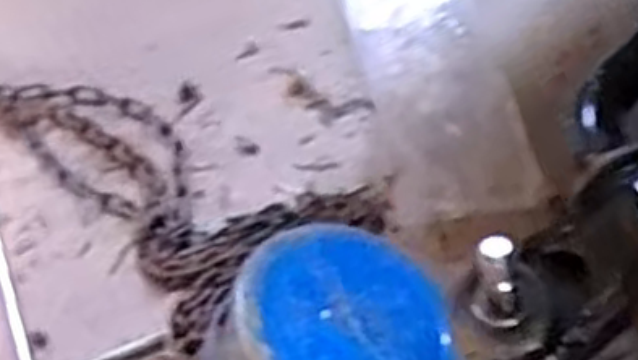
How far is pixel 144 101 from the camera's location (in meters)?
0.952

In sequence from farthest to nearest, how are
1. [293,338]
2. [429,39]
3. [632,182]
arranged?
[429,39], [293,338], [632,182]

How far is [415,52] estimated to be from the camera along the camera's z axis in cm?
92.8

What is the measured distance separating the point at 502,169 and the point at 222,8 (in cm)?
41.5

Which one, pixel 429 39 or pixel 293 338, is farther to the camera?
pixel 429 39

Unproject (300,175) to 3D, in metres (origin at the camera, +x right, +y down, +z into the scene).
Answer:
(-0.014, -0.004, 0.885)

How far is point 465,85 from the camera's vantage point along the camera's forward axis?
0.928m

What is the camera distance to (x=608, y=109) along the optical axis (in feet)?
1.729

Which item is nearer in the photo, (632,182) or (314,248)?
(632,182)

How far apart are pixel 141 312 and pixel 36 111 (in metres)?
0.248

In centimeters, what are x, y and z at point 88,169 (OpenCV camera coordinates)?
(-19.0, -0.9, 91.1)

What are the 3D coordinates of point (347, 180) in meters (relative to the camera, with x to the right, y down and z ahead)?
(0.024, 0.000, 0.878)

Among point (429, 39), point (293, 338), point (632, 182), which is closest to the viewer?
point (632, 182)

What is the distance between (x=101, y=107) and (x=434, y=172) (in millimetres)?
304

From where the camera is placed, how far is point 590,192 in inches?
18.41

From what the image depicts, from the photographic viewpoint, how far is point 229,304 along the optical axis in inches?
23.70

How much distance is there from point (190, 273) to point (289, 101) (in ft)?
0.645

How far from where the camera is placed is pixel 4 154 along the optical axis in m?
0.920

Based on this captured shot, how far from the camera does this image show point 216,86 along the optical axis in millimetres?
977

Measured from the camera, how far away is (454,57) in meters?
0.928

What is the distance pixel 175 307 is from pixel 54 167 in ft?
0.627

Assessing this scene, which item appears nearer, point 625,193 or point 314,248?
point 625,193

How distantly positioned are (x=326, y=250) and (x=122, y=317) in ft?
0.736
